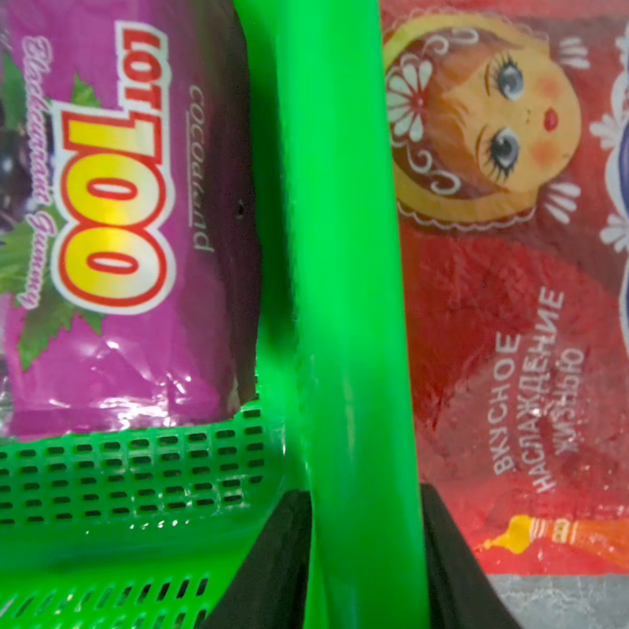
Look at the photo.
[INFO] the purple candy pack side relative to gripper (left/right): Left
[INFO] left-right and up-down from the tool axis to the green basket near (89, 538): 115 mm left, then 59 mm down
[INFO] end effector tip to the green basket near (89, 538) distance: 133 mm
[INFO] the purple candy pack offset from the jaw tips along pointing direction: 28 mm
